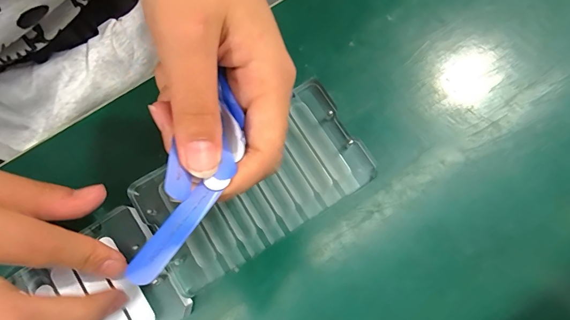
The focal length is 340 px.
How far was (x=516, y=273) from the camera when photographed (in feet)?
0.610

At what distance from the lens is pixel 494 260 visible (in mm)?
187

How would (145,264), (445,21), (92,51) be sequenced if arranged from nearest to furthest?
(145,264) < (445,21) < (92,51)

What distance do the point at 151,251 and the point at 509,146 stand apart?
0.201 meters

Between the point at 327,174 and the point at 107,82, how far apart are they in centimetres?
20.9

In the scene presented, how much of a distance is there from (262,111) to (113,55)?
211mm

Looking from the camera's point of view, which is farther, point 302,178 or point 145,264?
point 302,178

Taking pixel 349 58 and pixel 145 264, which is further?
pixel 349 58

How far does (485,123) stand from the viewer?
20.5cm

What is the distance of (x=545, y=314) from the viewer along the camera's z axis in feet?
0.594

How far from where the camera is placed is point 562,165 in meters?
0.199

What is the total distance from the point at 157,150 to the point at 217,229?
0.220 feet

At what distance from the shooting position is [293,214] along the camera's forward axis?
18.2 centimetres

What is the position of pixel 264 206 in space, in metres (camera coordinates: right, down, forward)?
(-0.011, 0.025, 0.183)

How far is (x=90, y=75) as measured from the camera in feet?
0.902

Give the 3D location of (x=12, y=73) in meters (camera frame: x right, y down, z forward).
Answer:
(-0.223, -0.071, 0.280)

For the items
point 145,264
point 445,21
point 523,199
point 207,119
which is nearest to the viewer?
point 145,264

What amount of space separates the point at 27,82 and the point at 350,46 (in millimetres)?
263

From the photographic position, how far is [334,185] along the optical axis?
185mm

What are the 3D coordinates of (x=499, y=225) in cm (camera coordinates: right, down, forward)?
(11.9, 3.7, 19.0)

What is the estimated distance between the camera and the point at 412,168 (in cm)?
20.0

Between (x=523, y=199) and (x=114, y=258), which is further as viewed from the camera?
(x=523, y=199)
